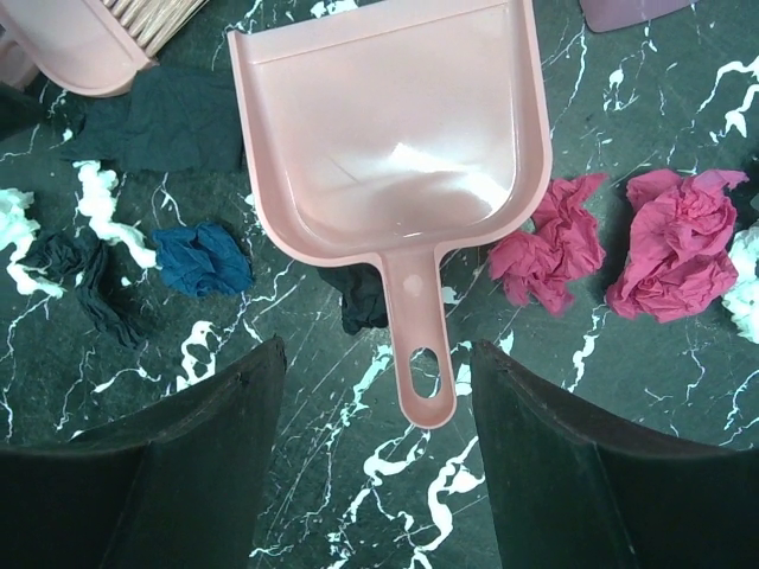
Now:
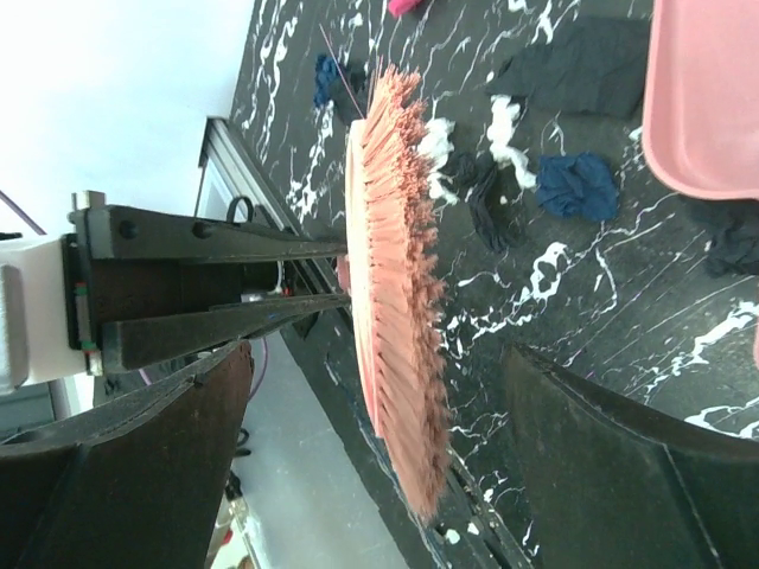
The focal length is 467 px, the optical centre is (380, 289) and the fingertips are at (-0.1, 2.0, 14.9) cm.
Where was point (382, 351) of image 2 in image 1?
out of view
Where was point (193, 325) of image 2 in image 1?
out of view
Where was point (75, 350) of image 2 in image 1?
out of view
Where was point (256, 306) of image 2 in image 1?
out of view
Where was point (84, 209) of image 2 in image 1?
out of view
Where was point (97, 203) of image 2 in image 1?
out of view
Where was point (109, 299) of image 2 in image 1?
out of view
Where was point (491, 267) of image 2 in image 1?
[132, 362]
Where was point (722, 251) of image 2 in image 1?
[353, 311]
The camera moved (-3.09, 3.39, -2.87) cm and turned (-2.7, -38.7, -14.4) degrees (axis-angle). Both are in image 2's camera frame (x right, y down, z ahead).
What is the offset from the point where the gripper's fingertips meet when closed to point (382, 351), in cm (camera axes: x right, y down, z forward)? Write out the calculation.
Same point in image 1: out of view, so can't triangulate
Estimated depth ≈ 16.5 cm
Right of the camera = (x - centre x) * depth / focal length = (382 - 380) * 16.5 / 467 = 0.1 cm
Down from the camera = (y - centre y) * depth / focal length = (351 - 289) * 16.5 / 467 = 2.2 cm
Offset = (right, down, depth) - fingertips = (0.1, 2.2, 16.5) - (-0.1, 2.0, 14.9) = (0.2, 0.2, 1.6) cm
If I closed now, would that point be between the fingertips? maybe
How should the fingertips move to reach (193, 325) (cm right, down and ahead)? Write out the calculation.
Same point in image 1: out of view, so can't triangulate
Estimated depth ≈ 20.8 cm
Right of the camera = (x - centre x) * depth / focal length = (193 - 380) * 20.8 / 467 = -8.3 cm
Down from the camera = (y - centre y) * depth / focal length = (325 - 289) * 20.8 / 467 = 1.6 cm
Offset = (right, down, depth) - fingertips = (-8.3, 1.6, 20.8) - (-0.1, 2.0, 14.9) = (-8.2, -0.4, 5.9) cm
If I closed now, would that point be between the fingertips? no
